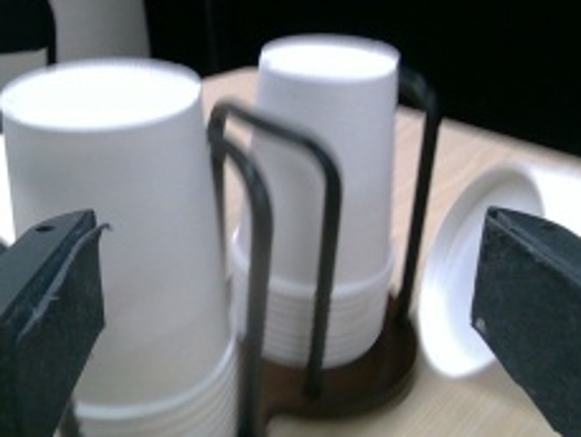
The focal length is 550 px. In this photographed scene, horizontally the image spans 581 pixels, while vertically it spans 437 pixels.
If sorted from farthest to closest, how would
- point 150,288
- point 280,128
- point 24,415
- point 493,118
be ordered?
point 493,118 → point 280,128 → point 150,288 → point 24,415

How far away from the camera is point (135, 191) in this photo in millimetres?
135

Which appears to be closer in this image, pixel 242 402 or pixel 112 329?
pixel 112 329

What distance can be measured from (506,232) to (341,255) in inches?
5.31

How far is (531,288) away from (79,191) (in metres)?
0.099

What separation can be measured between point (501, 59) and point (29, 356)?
1191mm

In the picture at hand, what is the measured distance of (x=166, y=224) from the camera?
144 mm

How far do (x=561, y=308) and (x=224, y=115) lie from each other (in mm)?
151

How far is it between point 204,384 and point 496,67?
1.110m

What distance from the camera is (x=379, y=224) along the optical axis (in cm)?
23.7

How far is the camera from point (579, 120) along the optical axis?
3.497ft

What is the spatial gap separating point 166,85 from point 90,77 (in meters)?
0.025

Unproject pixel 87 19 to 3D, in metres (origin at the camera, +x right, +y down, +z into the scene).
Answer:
(-0.618, -0.607, 1.609)

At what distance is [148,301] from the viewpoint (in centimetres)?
15.0

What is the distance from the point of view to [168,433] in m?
0.173

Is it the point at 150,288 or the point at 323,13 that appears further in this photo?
the point at 323,13

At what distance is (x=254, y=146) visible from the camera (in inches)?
8.96

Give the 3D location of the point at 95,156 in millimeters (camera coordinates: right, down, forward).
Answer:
(-47, -15, 127)

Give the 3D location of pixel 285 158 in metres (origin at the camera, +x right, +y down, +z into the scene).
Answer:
(-0.003, -0.023, 0.213)

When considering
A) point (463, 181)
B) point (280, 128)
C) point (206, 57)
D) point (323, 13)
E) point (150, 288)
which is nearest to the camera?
point (150, 288)

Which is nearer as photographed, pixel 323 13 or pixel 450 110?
pixel 450 110

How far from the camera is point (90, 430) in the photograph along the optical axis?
6.45 inches

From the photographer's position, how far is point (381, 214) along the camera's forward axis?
23.6 cm
